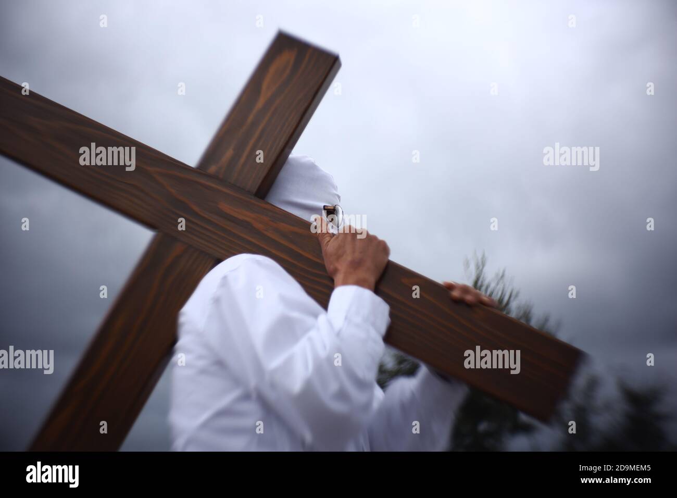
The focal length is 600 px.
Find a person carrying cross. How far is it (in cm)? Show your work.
Location: (301, 351)
Edges: (185, 308), (458, 405)
Size in the image = sqrt((458 - 185)^2 + (405 - 308)^2) = 290 px
Physical size ≈ 41.5 cm
Depth = focal length * physical size / size in the image = 600 * 41.5 / 290 = 85.9 cm
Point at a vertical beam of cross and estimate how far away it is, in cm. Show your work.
Location: (183, 263)
Edges: (61, 450), (311, 47)
Size in the image = sqrt((311 - 61)^2 + (450 - 47)^2) = 474 px
Physical size ≈ 71.3 cm
Depth = focal length * physical size / size in the image = 600 * 71.3 / 474 = 90.3 cm
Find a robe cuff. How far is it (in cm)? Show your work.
Location: (358, 308)
Edges: (329, 299), (389, 318)
Size in the image = sqrt((389 - 329)^2 + (318 - 299)^2) = 63 px
Physical size ≈ 9.0 cm
Depth = focal length * physical size / size in the image = 600 * 9.0 / 63 = 85.7 cm
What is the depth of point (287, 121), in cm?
99.0
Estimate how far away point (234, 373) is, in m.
0.857
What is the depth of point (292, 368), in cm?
79.7
